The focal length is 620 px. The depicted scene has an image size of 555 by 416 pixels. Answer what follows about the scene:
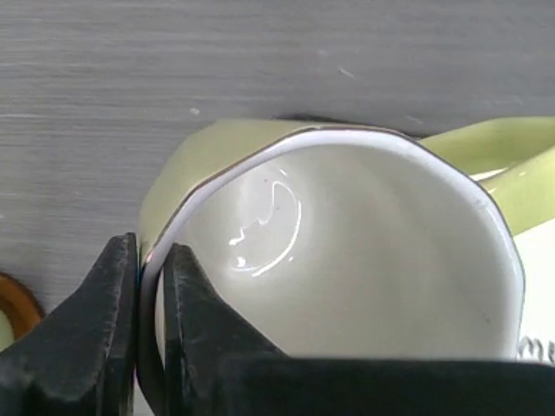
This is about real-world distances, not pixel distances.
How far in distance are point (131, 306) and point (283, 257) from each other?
8.3cm

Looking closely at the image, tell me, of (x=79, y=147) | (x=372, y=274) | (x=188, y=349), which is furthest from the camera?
(x=79, y=147)

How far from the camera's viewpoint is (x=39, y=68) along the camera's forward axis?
392mm

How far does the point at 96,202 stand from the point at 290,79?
0.477ft

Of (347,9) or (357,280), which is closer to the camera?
(357,280)

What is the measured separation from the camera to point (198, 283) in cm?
10.9

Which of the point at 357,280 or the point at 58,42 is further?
the point at 58,42

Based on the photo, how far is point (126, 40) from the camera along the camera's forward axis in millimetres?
394

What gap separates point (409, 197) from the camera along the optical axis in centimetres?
15.1

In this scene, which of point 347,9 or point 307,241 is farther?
point 347,9

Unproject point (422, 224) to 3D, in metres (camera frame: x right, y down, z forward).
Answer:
(0.032, 0.004, 0.152)

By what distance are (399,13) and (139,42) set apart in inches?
6.44

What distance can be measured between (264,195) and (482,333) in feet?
0.21

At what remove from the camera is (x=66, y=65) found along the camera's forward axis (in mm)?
392

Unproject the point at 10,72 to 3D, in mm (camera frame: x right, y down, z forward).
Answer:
(-180, -92, 392)

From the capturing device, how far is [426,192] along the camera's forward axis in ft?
0.47

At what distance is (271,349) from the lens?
80 millimetres

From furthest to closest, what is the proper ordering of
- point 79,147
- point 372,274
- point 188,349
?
point 79,147 → point 372,274 → point 188,349

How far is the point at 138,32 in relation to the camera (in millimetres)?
394

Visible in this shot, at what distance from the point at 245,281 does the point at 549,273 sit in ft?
0.84

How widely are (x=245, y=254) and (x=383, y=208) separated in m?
0.04

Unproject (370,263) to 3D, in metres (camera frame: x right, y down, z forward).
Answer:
(0.023, 0.014, 0.167)

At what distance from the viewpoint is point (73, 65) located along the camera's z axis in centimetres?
39.2
